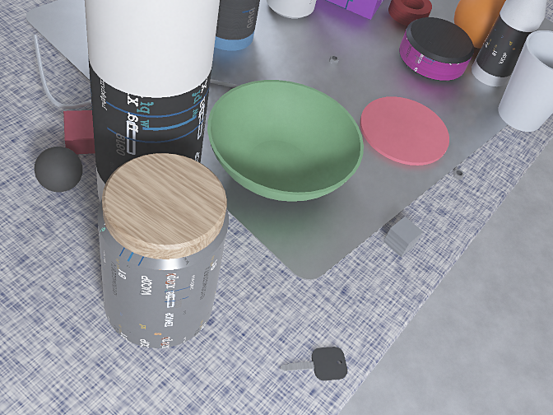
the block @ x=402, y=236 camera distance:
579 mm
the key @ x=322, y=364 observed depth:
509 mm
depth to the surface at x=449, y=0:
881 mm
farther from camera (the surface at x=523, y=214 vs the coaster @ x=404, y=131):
The surface at x=523, y=214
